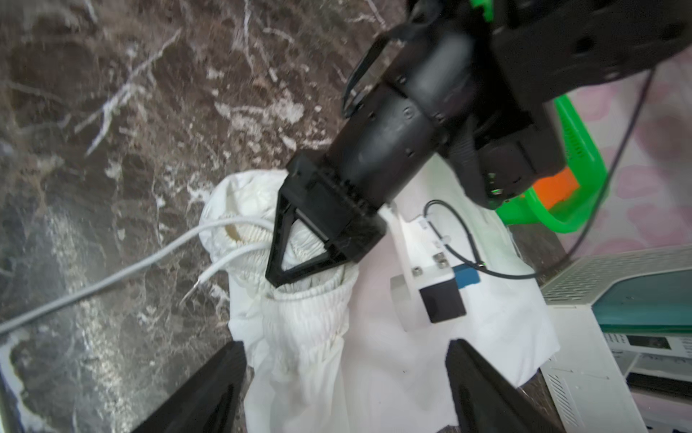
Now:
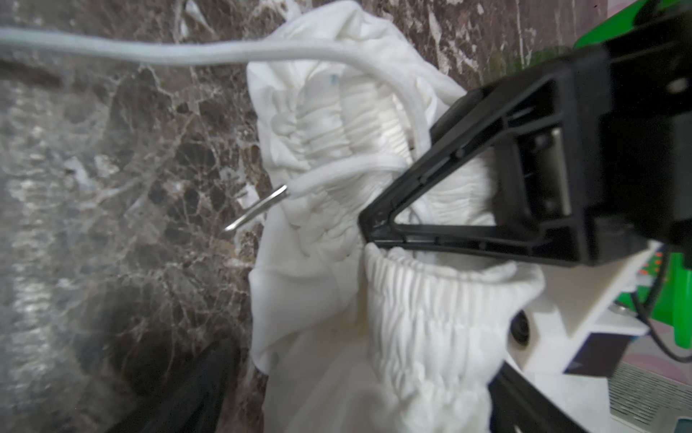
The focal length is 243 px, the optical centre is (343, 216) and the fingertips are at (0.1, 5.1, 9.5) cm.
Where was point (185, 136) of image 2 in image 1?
[177, 280]
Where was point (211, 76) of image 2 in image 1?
[179, 249]
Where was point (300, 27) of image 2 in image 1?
[208, 209]
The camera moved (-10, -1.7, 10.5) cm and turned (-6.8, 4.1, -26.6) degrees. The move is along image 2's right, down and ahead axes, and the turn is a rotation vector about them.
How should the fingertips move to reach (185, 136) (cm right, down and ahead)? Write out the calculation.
Same point in image 1: (177, 280)
Lens distortion: small
With the camera's turn undone = (177, 280) rotated by (6.8, -4.1, 26.6) degrees = (146, 165)
Parallax in x = 146 − 185 = -39 px
Pixels from centre = 146 − 343 = -197 px
Depth = (focal length × move right − pixels from centre × move ahead) / parallax = (243 × (-10) − (-197) × 10.5) / (-39) = (-2430 − (-2068.5)) / (-39) = -361.5 / (-39) = 9.3 cm
Right of the camera ≈ -6.1 cm
Down from the camera ≈ -2.9 cm
Offset = (right, down, depth) − fingertips = (-6.1, -2.9, 9.3) − (0.1, 5.1, 9.5) = (-6.2, -8.0, -0.2) cm
Would closing now pinch that exact spot? no
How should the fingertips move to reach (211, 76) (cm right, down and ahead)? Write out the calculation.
Same point in image 1: (179, 249)
Lens distortion: small, but non-square pixels can throw off triangulation
Estimated depth ≈ 10.1 cm
Right of the camera ≈ -5.5 cm
Down from the camera ≈ -5.5 cm
Offset = (right, down, depth) − fingertips = (-5.5, -5.5, 10.1) − (0.1, 5.1, 9.5) = (-5.6, -10.6, 0.6) cm
Would closing now pinch that exact spot? no
